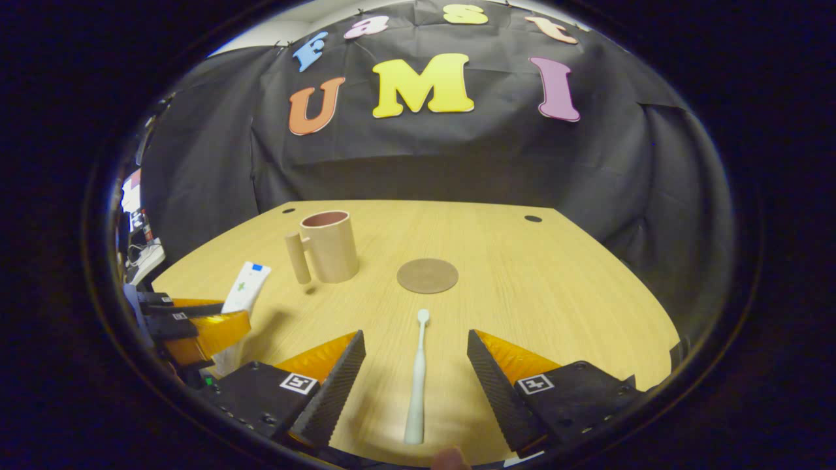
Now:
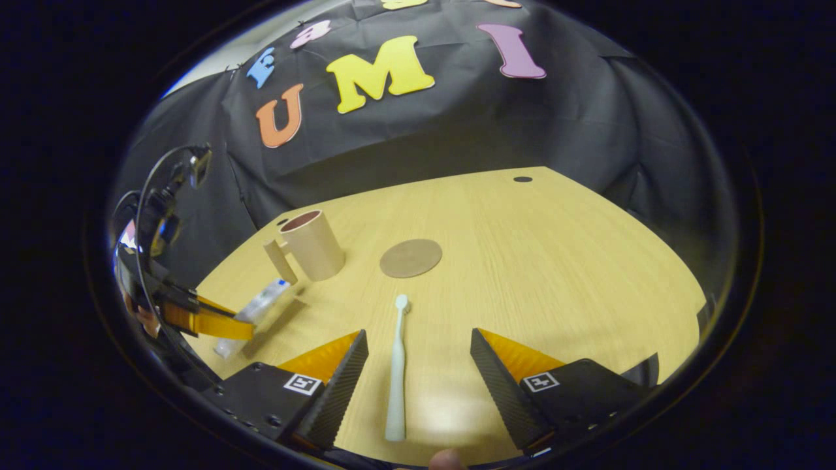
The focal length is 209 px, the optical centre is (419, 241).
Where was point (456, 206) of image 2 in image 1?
[470, 233]
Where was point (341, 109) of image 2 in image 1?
[376, 113]
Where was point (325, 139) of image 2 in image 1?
[352, 139]
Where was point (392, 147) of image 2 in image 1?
[417, 163]
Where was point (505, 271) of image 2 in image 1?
[514, 300]
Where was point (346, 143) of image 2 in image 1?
[373, 148]
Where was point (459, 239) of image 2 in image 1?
[474, 265]
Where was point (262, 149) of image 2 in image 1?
[287, 133]
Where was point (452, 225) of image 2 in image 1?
[467, 251]
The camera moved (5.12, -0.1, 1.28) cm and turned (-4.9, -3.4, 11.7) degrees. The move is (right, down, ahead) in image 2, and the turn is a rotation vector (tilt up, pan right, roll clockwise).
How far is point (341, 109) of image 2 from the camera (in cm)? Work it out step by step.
Same point in image 1: (376, 113)
Lens distortion: too large to triangulate
Depth ≈ 54.9 cm
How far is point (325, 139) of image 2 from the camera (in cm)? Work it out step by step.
Same point in image 1: (352, 139)
Lens distortion: too large to triangulate
Depth ≈ 60.9 cm
